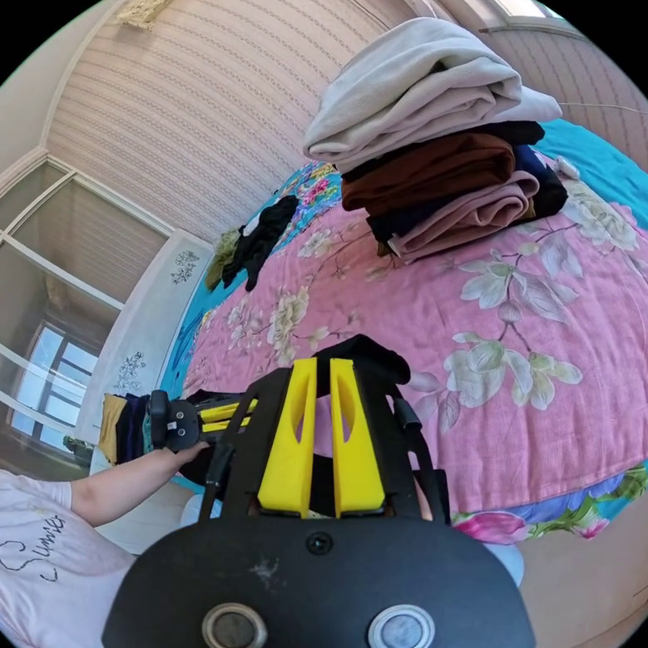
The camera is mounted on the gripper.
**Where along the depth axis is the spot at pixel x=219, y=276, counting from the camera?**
1.53 metres.

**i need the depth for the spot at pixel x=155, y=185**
1.64 metres.

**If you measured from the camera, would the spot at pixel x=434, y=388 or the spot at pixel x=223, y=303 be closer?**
The spot at pixel x=434, y=388.

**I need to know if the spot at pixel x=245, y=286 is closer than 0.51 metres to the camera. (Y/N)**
N.

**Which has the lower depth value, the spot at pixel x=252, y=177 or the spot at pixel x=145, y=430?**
The spot at pixel x=145, y=430.

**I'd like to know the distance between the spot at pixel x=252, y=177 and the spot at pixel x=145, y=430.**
1.98 metres.

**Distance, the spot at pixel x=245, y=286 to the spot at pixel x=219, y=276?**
0.66 metres.

